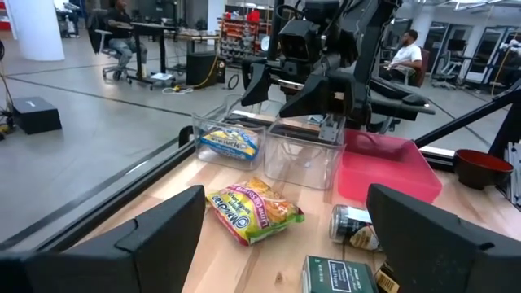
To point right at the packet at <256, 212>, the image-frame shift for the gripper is down.
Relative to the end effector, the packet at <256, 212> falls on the left.
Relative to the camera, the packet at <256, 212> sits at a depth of 398 millimeters.
